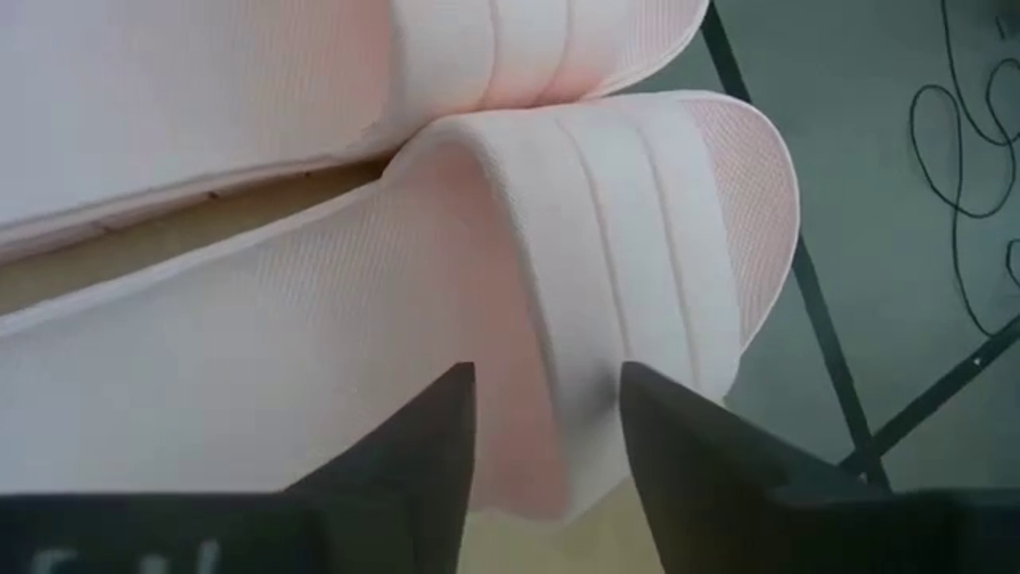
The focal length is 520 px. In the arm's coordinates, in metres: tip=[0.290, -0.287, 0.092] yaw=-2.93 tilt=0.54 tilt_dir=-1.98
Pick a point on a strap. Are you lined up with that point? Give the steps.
Strap: pixel (598, 273)
Where the gripper would land: (547, 377)
Gap right in the picture ≈ 0.013 m
Gap up in the picture ≈ 0.024 m
Picture right, in the arm's axes = (cos(yaw), sin(yaw)) = (cos(-2.93), sin(-2.93)) = (-0.978, -0.210)
Picture up, in the arm's axes = (-sin(yaw), cos(yaw)) = (0.210, -0.978)
Move = gap right × picture right + gap up × picture up = 0.013 × (-0.978, -0.210) + 0.024 × (0.210, -0.978) = (-0.008, -0.026) m
New position = tip + move = (0.290, -0.287) + (-0.008, -0.026) = (0.282, -0.313) m
Distance to move = √((-0.008)² + (-0.026)²) = 0.027 m
Lined up (within 0.02 m)? 0.027 ≥ 0.02, so no
